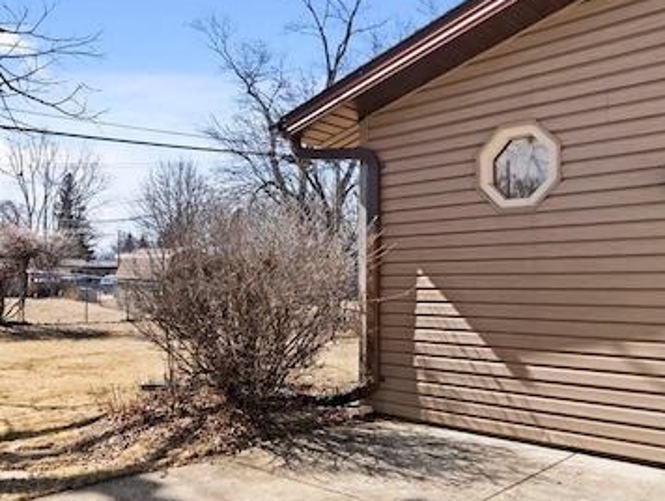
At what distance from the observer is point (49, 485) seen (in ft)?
11.4

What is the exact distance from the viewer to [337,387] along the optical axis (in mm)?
5825

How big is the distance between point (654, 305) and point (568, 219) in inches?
32.4

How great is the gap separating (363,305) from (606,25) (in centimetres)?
284

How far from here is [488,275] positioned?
4.90 meters

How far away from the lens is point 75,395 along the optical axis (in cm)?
616

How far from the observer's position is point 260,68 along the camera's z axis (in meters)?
24.0

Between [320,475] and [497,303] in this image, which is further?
[497,303]

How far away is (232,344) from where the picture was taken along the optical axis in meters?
4.66

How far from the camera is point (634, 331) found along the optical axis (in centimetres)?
419

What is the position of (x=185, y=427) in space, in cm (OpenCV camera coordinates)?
(-117, 140, 468)

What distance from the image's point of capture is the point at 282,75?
24094mm

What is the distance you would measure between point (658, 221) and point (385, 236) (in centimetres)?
221

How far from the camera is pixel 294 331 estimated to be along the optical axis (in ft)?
15.9

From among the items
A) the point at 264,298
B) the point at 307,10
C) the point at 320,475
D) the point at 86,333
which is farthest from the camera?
the point at 307,10

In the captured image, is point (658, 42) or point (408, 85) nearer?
point (658, 42)

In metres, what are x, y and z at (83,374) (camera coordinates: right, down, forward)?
(-3.20, 1.59, 7.51)

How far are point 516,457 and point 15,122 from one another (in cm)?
590

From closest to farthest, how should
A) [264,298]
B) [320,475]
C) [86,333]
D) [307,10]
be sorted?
1. [320,475]
2. [264,298]
3. [86,333]
4. [307,10]

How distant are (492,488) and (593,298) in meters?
1.60

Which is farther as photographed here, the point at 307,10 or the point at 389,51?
the point at 307,10

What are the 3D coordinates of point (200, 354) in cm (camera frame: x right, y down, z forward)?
(-107, 84, 479)

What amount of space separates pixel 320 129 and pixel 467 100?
1578mm
